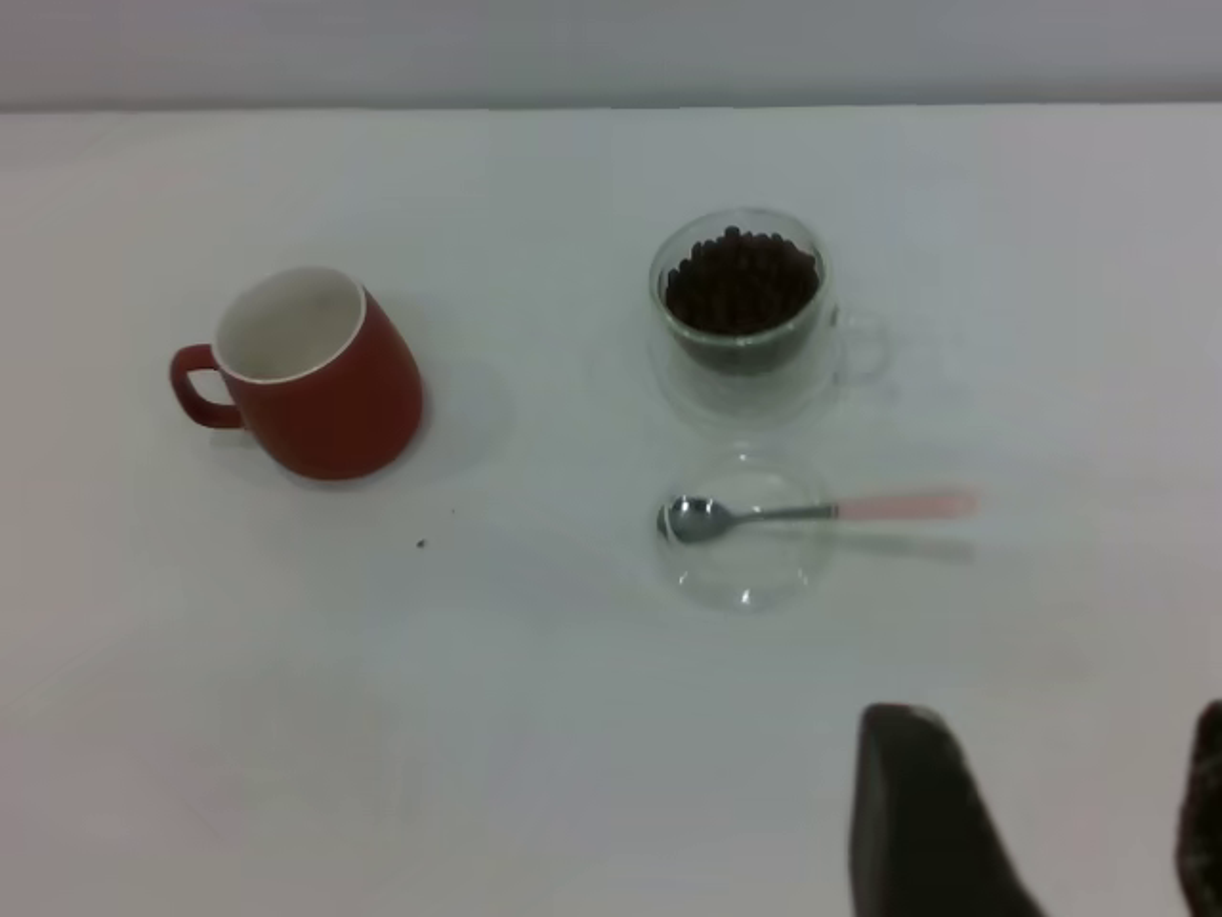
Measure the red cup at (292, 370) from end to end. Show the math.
True span ≈ 11.0 cm
Endpoints: (233, 305), (380, 467)
Span in the image = √((380 - 233)² + (467 - 305)²) = 219 px
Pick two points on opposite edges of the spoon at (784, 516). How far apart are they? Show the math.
True span ≈ 14.9 cm
Endpoints: (657, 520), (972, 511)
Span in the image = √((972 - 657)² + (520 - 511)²) = 315 px
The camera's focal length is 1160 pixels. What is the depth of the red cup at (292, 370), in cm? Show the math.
Depth = focal length · true span / span in the image = 1160 · 11.0 / 219 = 58.3 cm
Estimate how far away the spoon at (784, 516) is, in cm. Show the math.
Depth = focal length · true span / span in the image = 1160 · 14.9 / 315 = 54.9 cm
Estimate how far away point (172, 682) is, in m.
0.57
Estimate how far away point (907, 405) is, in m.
0.59
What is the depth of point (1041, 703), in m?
0.50
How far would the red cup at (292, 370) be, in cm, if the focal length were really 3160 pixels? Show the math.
Depth = focal length · true span / span in the image = 3160 · 11.0 / 219 = 158.7 cm
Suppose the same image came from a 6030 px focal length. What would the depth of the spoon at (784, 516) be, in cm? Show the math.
Depth = focal length · true span / span in the image = 6030 · 14.9 / 315 = 285.2 cm
